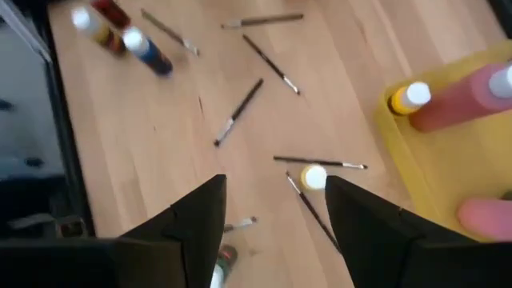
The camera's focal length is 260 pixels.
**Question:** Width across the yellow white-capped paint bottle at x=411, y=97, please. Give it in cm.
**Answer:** 3.2 centimeters

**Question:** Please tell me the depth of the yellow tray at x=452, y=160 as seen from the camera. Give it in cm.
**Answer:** 37.7 centimeters

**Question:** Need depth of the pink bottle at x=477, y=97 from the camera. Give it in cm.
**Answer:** 25.6 centimeters

